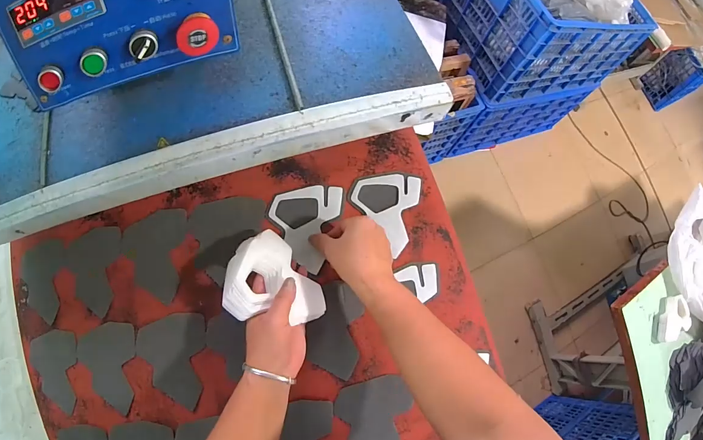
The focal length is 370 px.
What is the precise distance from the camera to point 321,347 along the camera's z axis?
0.47 m

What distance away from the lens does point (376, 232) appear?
436mm

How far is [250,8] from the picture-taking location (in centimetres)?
45.0

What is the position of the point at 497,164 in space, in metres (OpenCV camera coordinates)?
(0.635, -0.233, 1.515)

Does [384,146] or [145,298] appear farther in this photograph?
[384,146]

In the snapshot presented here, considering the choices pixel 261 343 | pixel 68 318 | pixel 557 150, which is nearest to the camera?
pixel 261 343

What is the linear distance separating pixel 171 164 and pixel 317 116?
0.17 m

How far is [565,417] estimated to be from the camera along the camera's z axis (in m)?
1.05

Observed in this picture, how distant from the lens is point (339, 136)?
0.43 meters

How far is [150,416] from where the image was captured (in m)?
0.40

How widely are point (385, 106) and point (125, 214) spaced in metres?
0.40

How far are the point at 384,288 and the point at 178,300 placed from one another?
0.28 metres

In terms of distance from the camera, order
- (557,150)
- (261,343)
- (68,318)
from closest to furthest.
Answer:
(261,343), (68,318), (557,150)

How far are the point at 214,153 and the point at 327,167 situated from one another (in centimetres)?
18.9

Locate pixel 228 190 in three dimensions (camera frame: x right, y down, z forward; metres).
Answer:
(-0.174, -0.040, 0.505)

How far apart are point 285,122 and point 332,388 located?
0.33 meters

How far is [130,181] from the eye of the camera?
14.20 inches

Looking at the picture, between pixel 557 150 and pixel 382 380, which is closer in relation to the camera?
pixel 382 380

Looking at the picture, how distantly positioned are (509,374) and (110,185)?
4.780ft

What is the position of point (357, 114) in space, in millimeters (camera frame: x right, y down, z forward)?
(7, -120, 415)

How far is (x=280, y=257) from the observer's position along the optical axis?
45.0 centimetres

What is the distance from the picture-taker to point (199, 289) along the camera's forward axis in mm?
460

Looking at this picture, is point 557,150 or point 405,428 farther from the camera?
point 557,150
